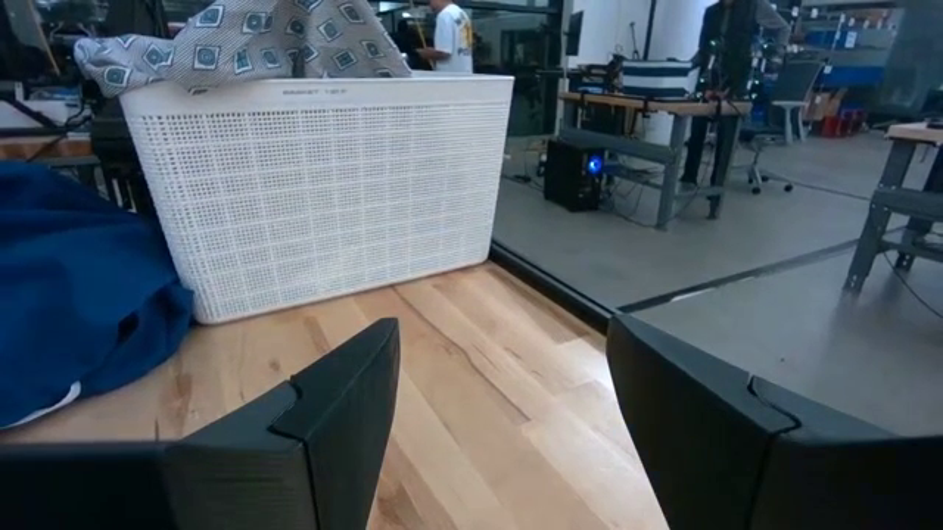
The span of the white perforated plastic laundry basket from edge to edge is 0.216 m.
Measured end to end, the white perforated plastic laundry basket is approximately 0.335 m.
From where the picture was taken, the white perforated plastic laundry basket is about 0.444 m away.
